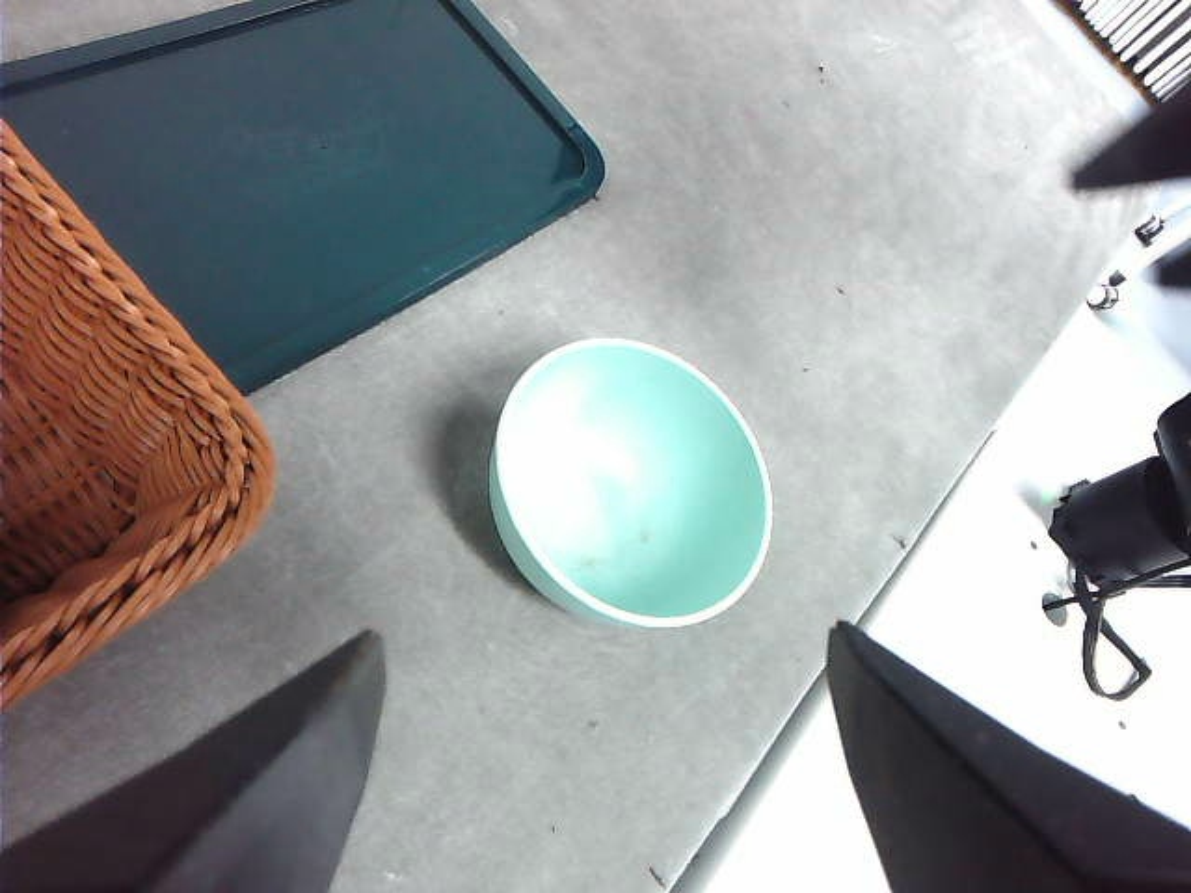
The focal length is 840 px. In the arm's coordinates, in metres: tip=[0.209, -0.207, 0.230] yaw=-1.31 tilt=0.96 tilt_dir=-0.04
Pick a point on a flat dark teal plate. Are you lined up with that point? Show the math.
Flat dark teal plate: pixel (281, 168)
Spot straight below the gripper: (380, 826)
Offset right in the picture: about -0.082 m
Offset up in the picture: about 0.261 m
Picture right, in the arm's axes = (cos(yaw), sin(yaw)) = (cos(-1.31), sin(-1.31)) = (0.258, -0.966)
Picture up, in the arm's axes = (-sin(yaw), cos(yaw)) = (0.966, 0.258)
Move = offset right * picture right + offset up * picture up = -0.082 * (0.258, -0.966) + 0.261 * (0.966, 0.258) = (0.231, 0.147) m
Goal = tip + move = (0.209, -0.207) + (0.231, 0.147) = (0.440, -0.060) m
Length of the move = sqrt(0.231^2 + 0.147^2) = 0.274 m
Lined up (within 0.02 m)? 0.274 >= 0.02, so no
